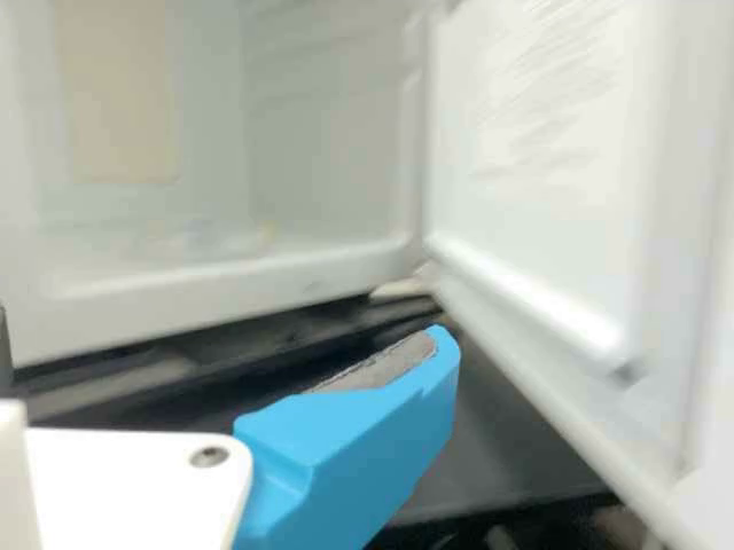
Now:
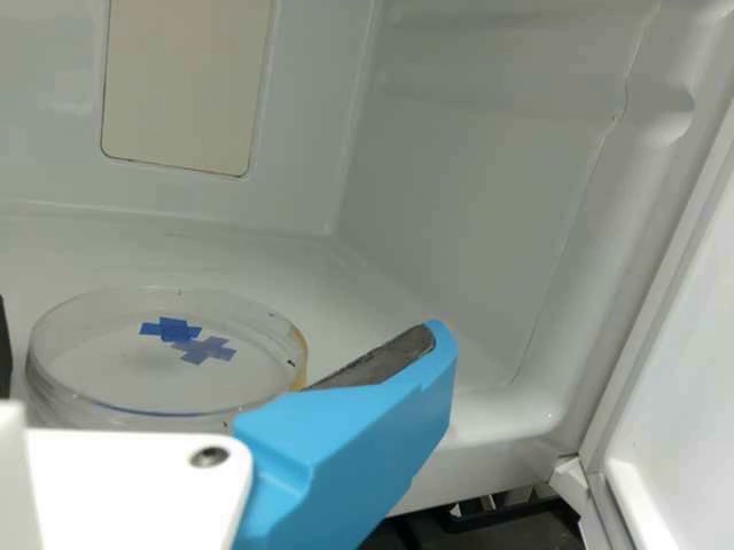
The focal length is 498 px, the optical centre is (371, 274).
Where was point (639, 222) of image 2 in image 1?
[413, 125]
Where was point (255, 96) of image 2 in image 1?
[171, 121]
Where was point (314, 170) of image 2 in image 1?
[224, 167]
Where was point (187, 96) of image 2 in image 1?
[125, 128]
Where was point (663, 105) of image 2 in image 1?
[406, 67]
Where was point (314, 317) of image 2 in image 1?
[260, 235]
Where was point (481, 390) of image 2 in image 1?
[366, 239]
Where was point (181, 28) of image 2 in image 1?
[112, 82]
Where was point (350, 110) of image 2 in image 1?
[238, 121]
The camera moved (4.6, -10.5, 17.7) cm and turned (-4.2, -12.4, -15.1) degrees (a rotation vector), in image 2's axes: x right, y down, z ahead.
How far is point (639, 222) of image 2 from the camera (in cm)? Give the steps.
Match in image 1: (413, 125)
Lens distortion: small
Without the rotation = (413, 125) rotated by (4.2, 12.4, 15.1) degrees = (573, 108)
Shift in y = 108 - 222 = -114 px
Pixels from centre = 108 - 274 = -166 px
Depth = (focal length × move down - pixels from centre × move ahead) / shift = (498 × (-10.5) - (-166) × 17.7) / (-114) = (-5229 - (-2938.2)) / (-114) = -2290.8 / (-114) = 20.1 cm
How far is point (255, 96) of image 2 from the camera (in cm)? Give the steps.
Match in image 1: (171, 121)
Lens distortion: small
Without the rotation = (171, 121) rotated by (4.2, 12.4, 15.1) degrees = (332, 57)
Shift in x = 332 - 255 = 77 px
Pixels from centre = 332 - 371 = -39 px
Depth = (focal length × move right - pixels from centre × move ahead) / shift = (498 × 4.6 - (-39) × 17.7) / 77 = (2290.8 - (-690.3)) / 77 = 2981.1 / 77 = 38.7 cm
